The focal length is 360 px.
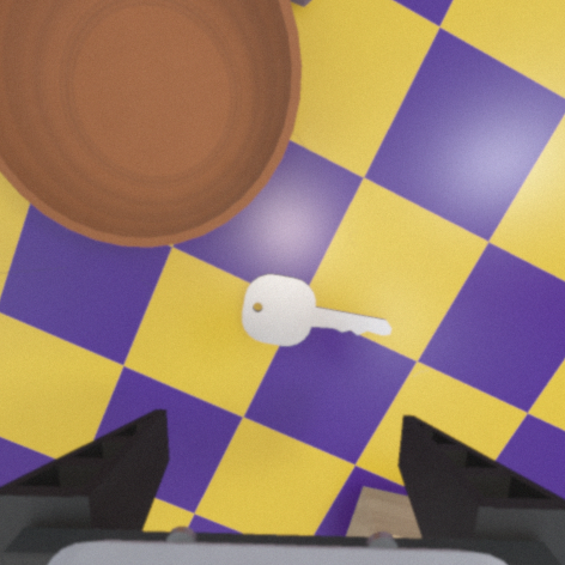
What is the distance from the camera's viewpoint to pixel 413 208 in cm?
13.5

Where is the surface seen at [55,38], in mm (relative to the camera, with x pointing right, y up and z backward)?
(-74, 79, -120)

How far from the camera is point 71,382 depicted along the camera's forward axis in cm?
14.9

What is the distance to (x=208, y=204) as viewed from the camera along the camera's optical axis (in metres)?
0.12

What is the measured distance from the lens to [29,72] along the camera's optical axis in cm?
11.9

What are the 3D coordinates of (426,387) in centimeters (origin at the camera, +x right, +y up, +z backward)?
(6.1, -4.4, -14.8)

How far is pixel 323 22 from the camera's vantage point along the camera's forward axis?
0.12 m

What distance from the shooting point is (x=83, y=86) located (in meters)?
0.12

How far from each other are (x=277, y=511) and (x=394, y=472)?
0.184 ft

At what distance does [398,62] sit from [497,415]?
144mm

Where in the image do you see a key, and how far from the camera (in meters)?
(296,313), 0.140 meters

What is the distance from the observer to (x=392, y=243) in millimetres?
138

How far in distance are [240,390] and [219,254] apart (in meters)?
0.06

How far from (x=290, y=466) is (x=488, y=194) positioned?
0.14 meters

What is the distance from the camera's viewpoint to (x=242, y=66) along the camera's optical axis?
0.400 ft

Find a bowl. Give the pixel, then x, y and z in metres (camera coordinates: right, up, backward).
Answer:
(129,87), at (-0.052, 0.066, -0.125)
